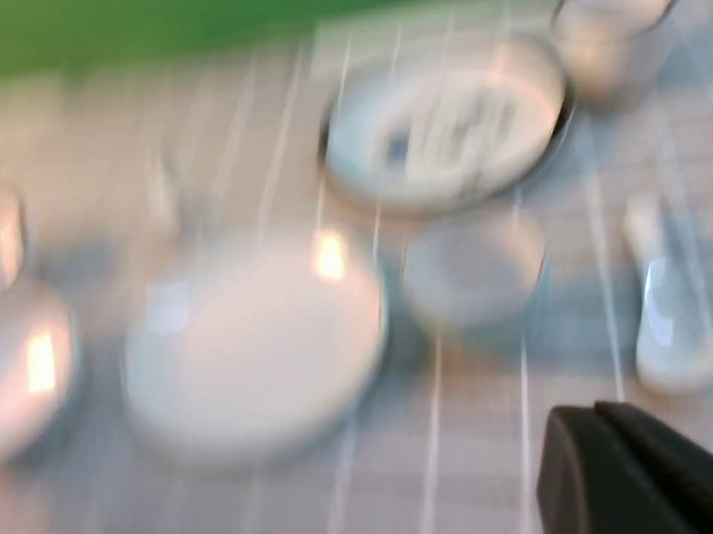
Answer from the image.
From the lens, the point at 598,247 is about 0.409 m away.
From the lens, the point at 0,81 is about 0.747 m away.
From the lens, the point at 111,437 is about 0.414 m away.
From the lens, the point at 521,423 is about 0.356 m away.
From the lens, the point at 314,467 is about 0.370 m away.
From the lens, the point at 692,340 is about 0.359 m away.
